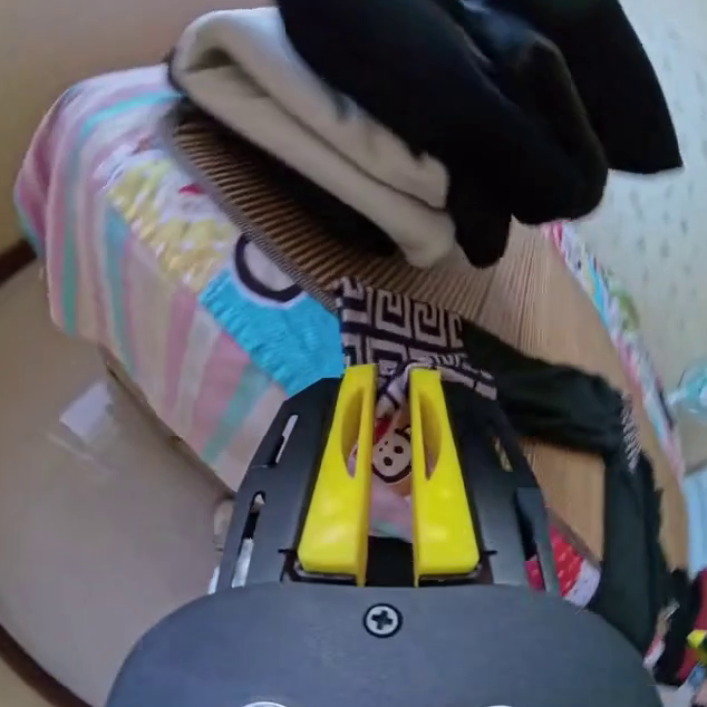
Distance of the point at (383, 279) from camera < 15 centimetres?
no
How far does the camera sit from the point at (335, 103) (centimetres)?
The point at (335, 103) sits about 18.1 centimetres away.
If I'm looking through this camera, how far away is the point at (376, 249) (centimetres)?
It's roughly 31.1 centimetres from the lens.
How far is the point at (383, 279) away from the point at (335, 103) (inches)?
approx 6.4 inches
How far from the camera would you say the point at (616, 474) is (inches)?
Somewhere near 14.9 inches.
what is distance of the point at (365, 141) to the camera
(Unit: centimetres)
The camera is 19.6 centimetres from the point at (365, 141).
